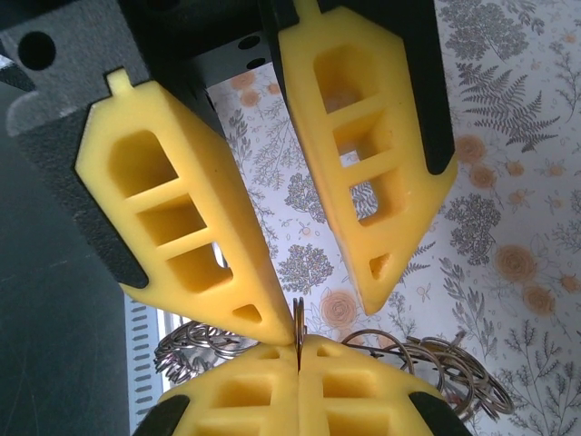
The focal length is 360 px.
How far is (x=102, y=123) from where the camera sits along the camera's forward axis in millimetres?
60

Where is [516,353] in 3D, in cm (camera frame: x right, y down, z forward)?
(22.0, 13.4, 34.7)

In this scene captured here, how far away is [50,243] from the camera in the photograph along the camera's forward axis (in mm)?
470

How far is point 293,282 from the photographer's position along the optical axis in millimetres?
405

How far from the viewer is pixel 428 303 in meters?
0.38

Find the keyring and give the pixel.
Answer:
[298, 318]

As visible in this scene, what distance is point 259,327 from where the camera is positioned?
3.10 inches

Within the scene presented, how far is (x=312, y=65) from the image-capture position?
61mm

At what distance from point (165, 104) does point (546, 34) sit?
0.61 m

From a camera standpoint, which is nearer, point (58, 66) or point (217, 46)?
point (58, 66)

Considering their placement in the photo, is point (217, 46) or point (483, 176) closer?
point (217, 46)

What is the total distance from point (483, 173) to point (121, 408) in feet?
1.61

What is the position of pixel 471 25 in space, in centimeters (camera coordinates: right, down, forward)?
(25.8, -27.7, 50.7)

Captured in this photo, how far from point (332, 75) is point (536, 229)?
1.357 feet

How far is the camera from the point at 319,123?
0.212 feet

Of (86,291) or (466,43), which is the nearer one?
(86,291)

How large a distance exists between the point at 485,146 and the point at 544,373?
256mm

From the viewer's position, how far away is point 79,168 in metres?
0.06
